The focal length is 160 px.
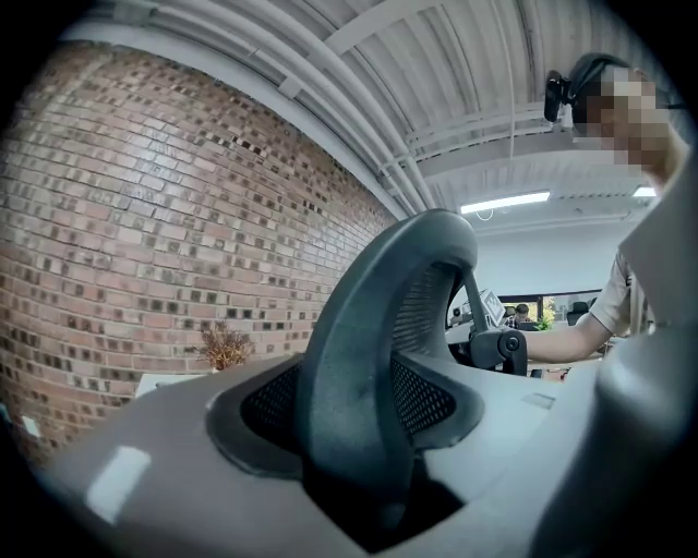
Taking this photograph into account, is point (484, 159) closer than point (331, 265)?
No

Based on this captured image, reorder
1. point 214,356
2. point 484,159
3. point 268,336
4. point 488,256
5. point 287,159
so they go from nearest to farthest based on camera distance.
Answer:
1. point 214,356
2. point 268,336
3. point 287,159
4. point 484,159
5. point 488,256

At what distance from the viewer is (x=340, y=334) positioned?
7.2 centimetres

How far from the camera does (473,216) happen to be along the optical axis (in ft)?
7.937

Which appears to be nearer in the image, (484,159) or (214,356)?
(214,356)

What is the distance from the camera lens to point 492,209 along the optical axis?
222.4 centimetres

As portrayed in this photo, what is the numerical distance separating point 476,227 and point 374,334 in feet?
10.867

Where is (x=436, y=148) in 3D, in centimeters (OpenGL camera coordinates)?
(105.3, 157.5, -154.8)

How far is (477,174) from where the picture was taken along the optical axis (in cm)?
180.8

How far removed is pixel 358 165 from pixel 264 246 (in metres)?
1.366

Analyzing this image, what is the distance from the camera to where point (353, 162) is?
1472 millimetres

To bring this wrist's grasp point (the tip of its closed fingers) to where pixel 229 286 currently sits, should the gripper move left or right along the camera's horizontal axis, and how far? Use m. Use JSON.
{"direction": "left", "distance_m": 0.566}

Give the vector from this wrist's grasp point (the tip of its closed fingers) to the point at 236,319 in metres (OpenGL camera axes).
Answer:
(-0.545, -0.143, -0.567)

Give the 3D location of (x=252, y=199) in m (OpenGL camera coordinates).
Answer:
(-0.517, 0.419, -0.752)

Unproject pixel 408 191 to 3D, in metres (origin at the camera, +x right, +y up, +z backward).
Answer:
(0.749, 1.119, -1.895)

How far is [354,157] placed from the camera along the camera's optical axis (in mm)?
1499

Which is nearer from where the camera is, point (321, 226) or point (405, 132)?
point (321, 226)

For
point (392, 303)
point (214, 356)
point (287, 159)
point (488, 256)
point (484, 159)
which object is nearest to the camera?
point (392, 303)

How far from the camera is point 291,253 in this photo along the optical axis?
3.084 feet

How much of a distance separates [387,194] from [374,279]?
7.687ft

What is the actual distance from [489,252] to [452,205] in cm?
119.9

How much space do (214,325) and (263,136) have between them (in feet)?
3.647

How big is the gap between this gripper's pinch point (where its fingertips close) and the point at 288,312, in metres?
0.884

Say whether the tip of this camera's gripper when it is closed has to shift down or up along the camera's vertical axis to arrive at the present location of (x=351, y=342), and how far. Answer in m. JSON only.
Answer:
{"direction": "up", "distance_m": 0.023}

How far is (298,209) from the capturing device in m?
0.987

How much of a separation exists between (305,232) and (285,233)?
154mm

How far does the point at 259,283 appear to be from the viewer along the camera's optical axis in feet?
2.561
